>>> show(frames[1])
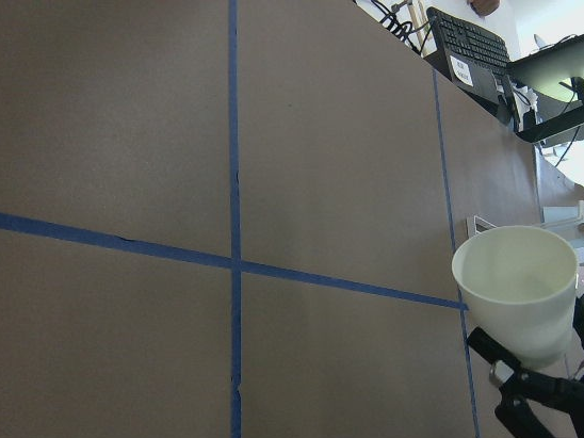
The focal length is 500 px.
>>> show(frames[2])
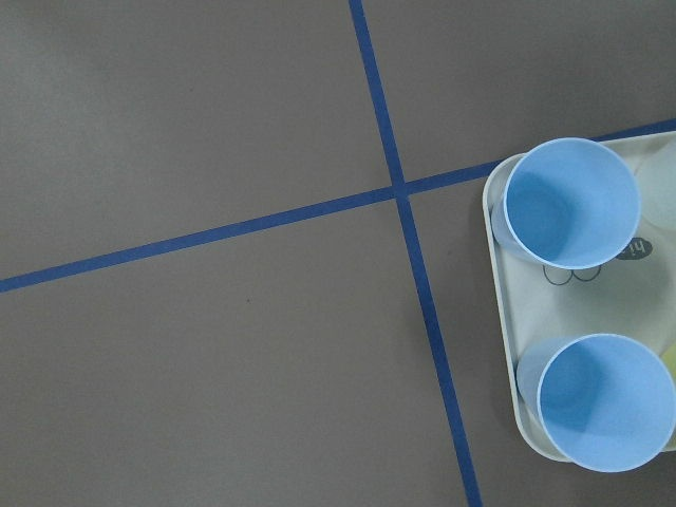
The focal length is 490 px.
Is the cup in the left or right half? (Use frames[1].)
right
